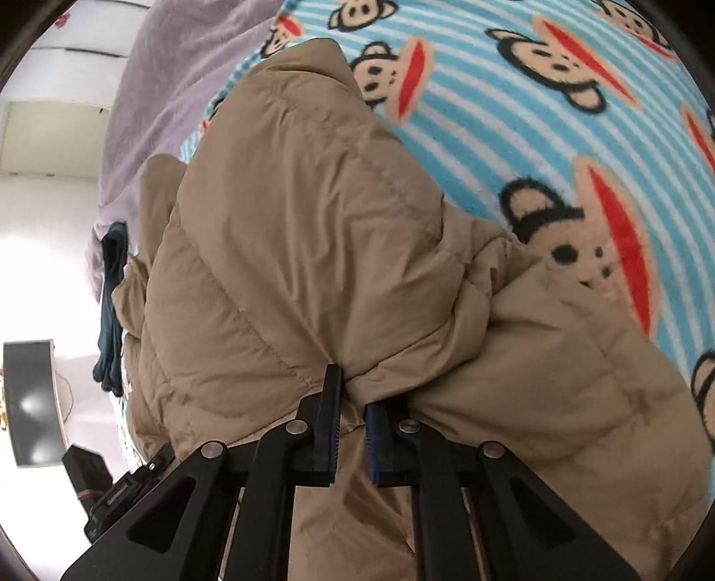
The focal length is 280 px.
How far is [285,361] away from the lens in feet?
0.388

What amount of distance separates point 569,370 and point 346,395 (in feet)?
0.272

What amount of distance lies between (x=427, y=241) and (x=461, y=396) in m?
0.053

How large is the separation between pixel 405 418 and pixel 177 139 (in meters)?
0.529

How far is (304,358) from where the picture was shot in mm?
115

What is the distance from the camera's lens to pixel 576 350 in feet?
0.224

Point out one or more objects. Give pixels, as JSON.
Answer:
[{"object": "grey monitor", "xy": [31, 397]}, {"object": "dark teal garment", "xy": [111, 308]}]

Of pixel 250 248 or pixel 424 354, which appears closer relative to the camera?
pixel 424 354

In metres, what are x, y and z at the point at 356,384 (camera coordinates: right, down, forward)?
(0.002, 0.029, 0.098)

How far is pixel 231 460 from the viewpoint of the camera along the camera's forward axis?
68 mm

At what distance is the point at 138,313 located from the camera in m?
0.250

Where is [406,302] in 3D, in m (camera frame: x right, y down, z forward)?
(0.018, -0.001, 0.089)

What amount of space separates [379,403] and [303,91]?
0.143 metres

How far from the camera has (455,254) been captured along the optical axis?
0.087 m

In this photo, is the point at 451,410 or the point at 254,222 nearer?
the point at 451,410

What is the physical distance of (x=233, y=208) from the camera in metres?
0.121

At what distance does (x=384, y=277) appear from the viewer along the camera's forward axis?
0.092 m
